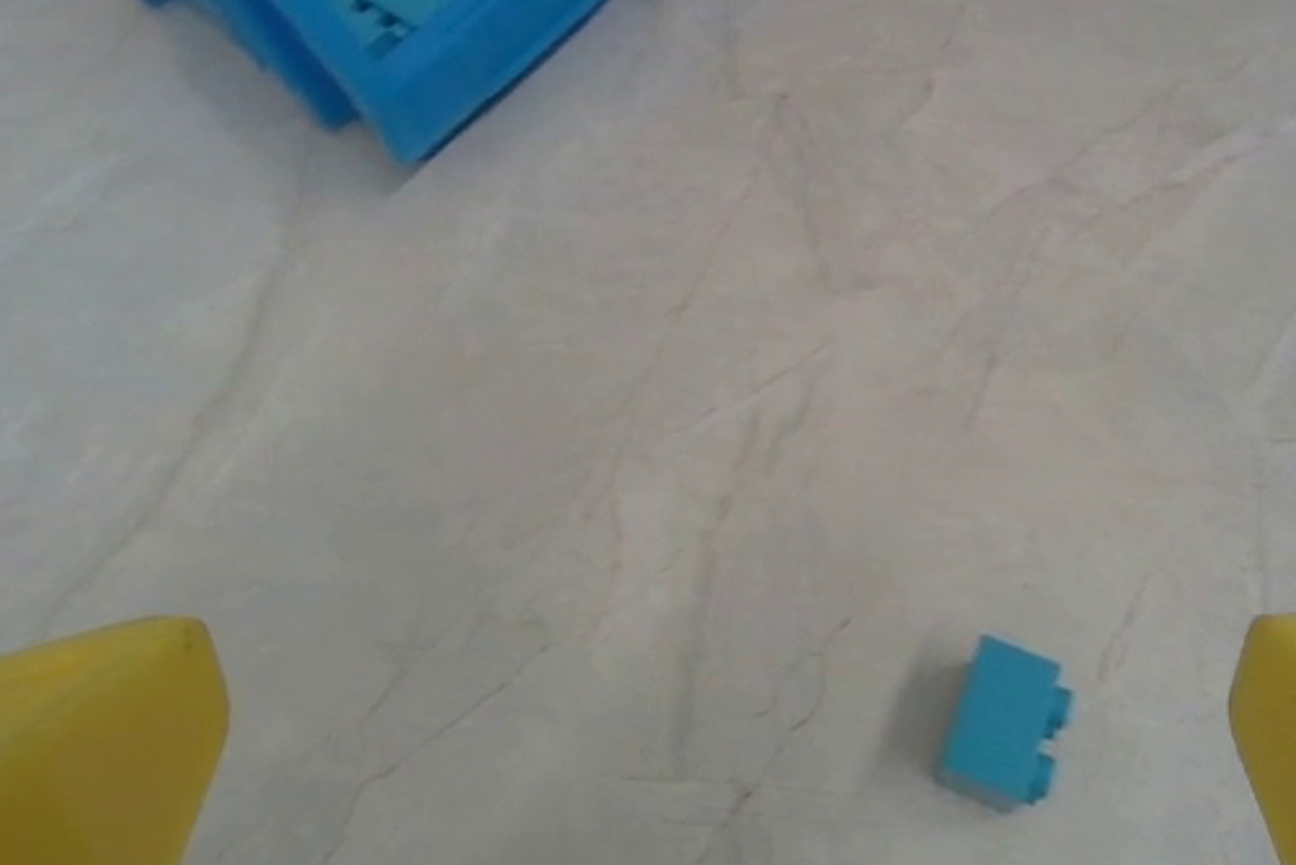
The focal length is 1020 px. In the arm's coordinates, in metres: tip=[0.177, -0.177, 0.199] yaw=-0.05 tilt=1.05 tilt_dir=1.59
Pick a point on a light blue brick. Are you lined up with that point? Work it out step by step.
Light blue brick: pixel (1005, 721)
Going straight down, the gripper lands at: (815, 856)
Error right in the picture ≈ 0.046 m
Error up in the picture ≈ 0.024 m
Picture right, in the arm's axes = (cos(yaw), sin(yaw)) = (cos(-0.05), sin(-0.05)) = (0.999, -0.050)
Picture up, in the arm's axes = (-sin(yaw), cos(yaw)) = (0.050, 0.999)
Move = error right * picture right + error up * picture up = 0.046 * (0.999, -0.050) + 0.024 * (0.050, 0.999) = (0.047, 0.022) m
New position = tip + move = (0.177, -0.177) + (0.047, 0.022) = (0.224, -0.155) m
Distance to move = sqrt(0.047^2 + 0.022^2) = 0.052 m
Lined up (within 0.02 m)? 0.052 >= 0.02, so no
